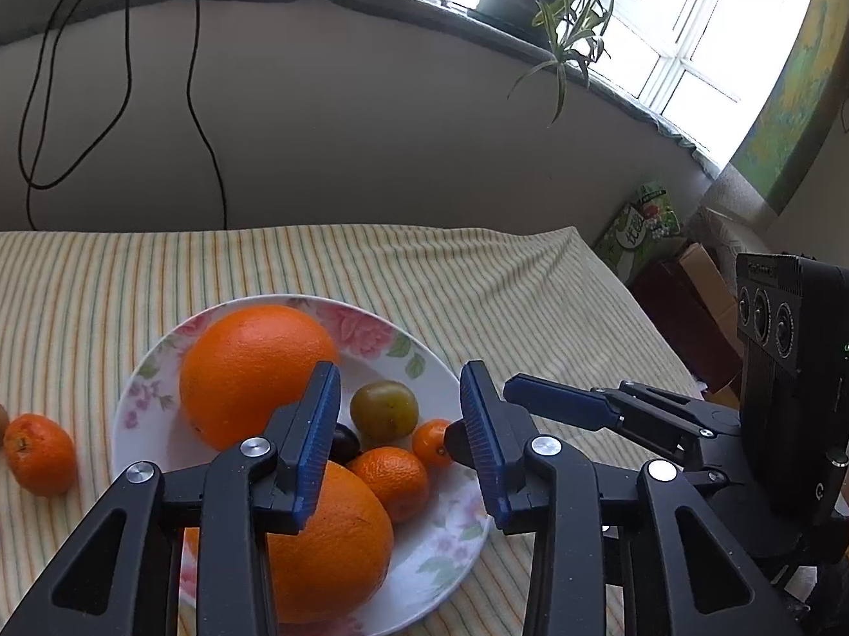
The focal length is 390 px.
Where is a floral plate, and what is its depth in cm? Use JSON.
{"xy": [446, 539], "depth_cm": 14.9}
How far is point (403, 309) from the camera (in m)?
0.289
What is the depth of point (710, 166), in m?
0.782
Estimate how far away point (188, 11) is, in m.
0.258
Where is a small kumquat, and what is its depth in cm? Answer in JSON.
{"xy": [430, 440], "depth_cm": 16.9}
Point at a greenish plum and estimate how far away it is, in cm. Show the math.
Position in the image: (385, 410)
Edge pixels: (354, 425), (416, 398)
Apparent span = sqrt((416 - 354)^2 + (425 - 398)^2) = 68 px
Real span: about 3.3 cm
Distance = focal length * real span / apparent span = 390 * 3.3 / 68 = 18.9 cm
